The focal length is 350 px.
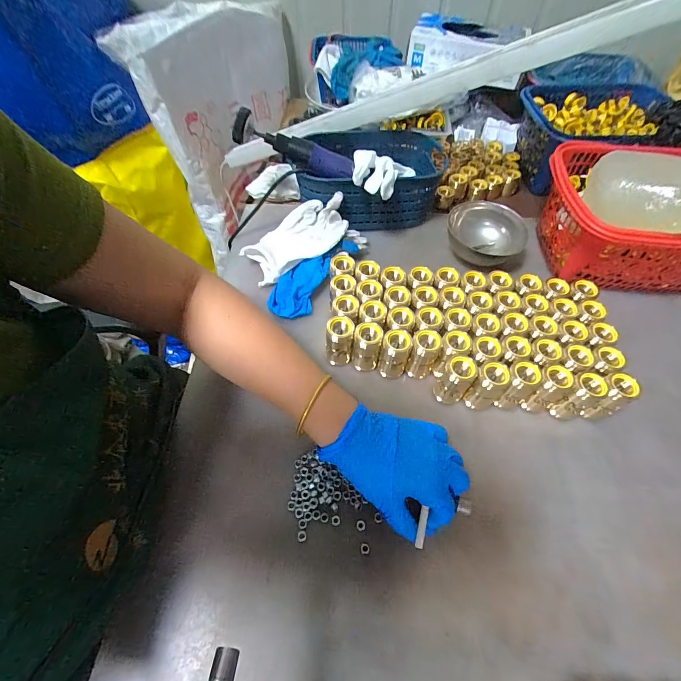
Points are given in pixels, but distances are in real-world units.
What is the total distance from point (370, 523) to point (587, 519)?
20.9 cm

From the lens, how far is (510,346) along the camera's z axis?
37.8 centimetres

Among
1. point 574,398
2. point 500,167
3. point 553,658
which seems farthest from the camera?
point 500,167

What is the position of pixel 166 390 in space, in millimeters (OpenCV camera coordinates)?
(-172, 49, 347)

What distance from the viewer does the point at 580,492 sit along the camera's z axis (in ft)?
1.142

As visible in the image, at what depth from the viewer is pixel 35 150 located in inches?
8.25

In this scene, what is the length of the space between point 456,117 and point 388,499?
73.6 cm

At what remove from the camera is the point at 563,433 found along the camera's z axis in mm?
374

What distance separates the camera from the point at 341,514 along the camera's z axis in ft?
1.079

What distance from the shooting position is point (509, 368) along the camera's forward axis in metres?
0.363

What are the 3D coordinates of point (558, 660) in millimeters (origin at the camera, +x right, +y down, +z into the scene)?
(176, 258, 283)

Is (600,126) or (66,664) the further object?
(600,126)

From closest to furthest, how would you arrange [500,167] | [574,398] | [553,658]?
[553,658]
[574,398]
[500,167]

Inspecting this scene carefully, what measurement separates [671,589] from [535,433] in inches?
6.25

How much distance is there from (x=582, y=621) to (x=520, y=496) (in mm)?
102

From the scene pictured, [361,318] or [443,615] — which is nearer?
[443,615]

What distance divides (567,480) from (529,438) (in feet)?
0.163

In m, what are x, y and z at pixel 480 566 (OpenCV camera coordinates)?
(0.125, 0.202, 0.313)

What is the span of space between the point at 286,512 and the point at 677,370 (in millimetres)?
469

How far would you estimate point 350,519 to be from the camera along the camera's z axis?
0.326 metres

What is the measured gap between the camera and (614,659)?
28.2 cm

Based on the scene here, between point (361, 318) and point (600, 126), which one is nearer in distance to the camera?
point (361, 318)

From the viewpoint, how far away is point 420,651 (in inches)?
11.39
